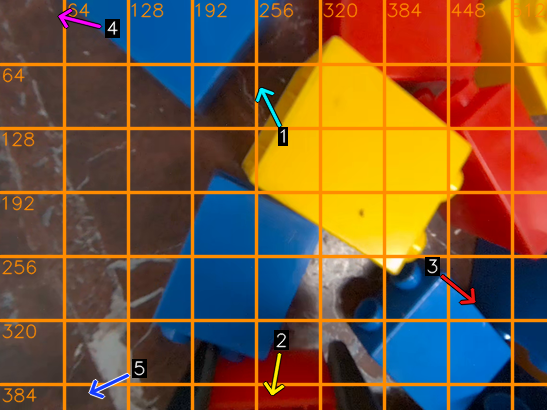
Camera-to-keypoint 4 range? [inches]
3.1
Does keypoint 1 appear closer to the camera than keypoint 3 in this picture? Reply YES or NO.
YES
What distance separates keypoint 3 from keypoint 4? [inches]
5.9
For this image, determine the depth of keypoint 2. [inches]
3.3
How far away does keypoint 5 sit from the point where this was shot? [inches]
4.0
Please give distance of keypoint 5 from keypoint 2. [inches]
2.3
